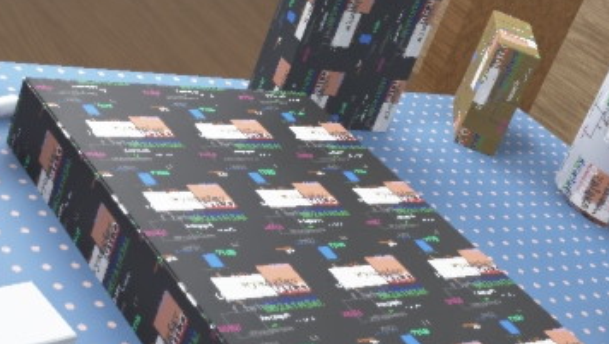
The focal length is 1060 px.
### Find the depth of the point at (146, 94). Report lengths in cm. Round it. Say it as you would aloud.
Fifty-two centimetres.

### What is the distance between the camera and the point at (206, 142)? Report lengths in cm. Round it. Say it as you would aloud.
Fifty centimetres.

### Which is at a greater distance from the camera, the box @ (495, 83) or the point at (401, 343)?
The box @ (495, 83).

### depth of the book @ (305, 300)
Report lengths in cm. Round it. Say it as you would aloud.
Forty-one centimetres.

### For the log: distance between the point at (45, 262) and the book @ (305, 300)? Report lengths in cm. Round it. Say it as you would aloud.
Eleven centimetres.

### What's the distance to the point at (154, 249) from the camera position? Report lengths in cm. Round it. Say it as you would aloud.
Forty-one centimetres.

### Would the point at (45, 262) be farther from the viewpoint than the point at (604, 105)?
No.

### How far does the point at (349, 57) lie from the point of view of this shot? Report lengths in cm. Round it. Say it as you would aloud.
Sixty-four centimetres.

